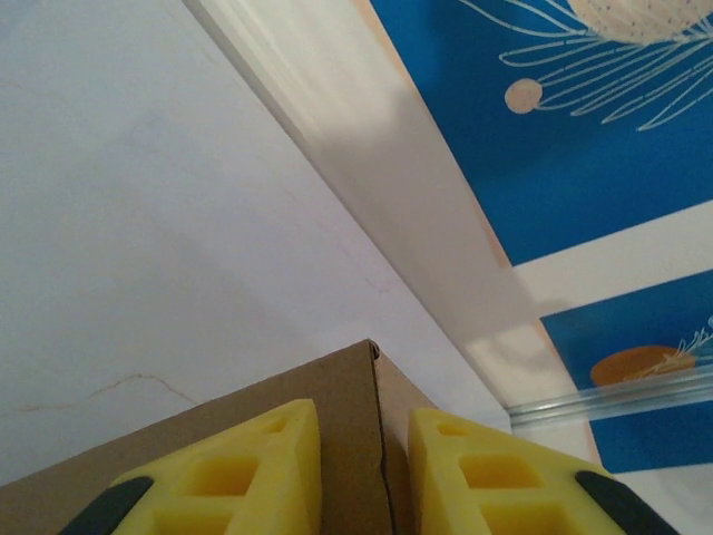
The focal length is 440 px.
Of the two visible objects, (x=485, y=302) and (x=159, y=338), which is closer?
(x=159, y=338)

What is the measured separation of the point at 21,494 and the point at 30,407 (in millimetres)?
35

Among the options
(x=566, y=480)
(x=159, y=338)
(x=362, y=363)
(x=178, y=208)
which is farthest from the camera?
(x=178, y=208)

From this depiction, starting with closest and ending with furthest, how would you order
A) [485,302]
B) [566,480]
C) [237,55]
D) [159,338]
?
[566,480] → [159,338] → [237,55] → [485,302]

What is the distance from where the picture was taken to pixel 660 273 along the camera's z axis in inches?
23.36

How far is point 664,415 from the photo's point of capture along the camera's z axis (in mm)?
751

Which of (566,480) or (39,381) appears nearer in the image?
(566,480)

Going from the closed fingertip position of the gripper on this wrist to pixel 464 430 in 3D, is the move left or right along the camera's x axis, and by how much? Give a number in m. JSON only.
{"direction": "right", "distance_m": 0.018}

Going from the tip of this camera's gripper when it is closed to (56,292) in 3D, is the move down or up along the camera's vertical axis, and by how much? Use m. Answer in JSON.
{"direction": "up", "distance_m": 0.023}

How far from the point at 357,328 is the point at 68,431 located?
276mm

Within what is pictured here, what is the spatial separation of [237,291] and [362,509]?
242mm

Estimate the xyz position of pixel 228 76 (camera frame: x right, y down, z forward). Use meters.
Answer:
(-0.114, -0.169, 0.387)

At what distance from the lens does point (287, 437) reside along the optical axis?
3.00 inches

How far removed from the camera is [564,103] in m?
0.440

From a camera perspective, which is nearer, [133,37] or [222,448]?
[222,448]

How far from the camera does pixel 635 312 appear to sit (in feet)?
2.135

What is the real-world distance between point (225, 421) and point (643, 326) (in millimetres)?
730

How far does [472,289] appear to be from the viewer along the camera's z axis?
0.640 meters

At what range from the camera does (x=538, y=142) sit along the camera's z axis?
18.55 inches

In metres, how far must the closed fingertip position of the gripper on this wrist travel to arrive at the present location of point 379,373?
0.014

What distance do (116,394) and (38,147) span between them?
0.128 m

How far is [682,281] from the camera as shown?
60.0 cm

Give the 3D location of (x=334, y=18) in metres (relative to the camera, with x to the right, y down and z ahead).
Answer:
(-0.020, -0.228, 0.399)

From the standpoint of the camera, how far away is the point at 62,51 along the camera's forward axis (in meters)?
0.247

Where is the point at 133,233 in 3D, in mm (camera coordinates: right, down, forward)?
(-127, -19, 247)

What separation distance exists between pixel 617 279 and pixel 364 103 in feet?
1.408

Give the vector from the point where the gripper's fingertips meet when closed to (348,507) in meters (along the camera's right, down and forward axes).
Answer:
(-0.003, 0.010, -0.013)
